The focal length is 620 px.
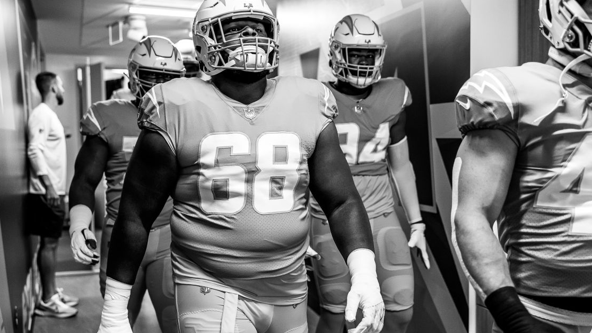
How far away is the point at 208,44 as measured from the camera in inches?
66.8

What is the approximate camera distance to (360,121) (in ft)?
9.19

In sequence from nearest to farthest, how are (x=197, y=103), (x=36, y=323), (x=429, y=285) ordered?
(x=197, y=103)
(x=429, y=285)
(x=36, y=323)

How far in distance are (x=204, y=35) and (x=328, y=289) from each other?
140 centimetres

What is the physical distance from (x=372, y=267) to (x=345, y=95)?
1437 mm

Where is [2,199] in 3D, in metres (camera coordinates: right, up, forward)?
(-1.26, -0.14, 2.66)

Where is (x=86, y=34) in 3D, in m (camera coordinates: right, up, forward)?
(-2.68, 1.69, 7.93)

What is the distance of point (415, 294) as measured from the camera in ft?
11.5

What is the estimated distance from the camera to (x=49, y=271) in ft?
15.1

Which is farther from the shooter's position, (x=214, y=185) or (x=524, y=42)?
(x=524, y=42)

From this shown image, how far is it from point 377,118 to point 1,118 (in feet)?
5.67

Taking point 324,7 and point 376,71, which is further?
point 324,7

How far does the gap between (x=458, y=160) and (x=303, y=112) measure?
1.48 ft

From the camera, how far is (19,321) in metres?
3.11

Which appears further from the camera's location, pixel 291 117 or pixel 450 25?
pixel 450 25

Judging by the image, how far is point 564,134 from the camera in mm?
1265

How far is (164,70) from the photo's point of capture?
112 inches

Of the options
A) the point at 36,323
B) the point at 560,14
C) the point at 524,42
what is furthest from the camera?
the point at 36,323

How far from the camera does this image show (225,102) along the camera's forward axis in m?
1.60

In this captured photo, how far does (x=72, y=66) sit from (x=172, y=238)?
964 cm

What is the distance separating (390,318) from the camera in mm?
2731

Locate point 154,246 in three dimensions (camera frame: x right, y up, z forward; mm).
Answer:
(-591, -334, 2583)

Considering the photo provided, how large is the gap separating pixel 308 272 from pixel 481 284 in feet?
7.90
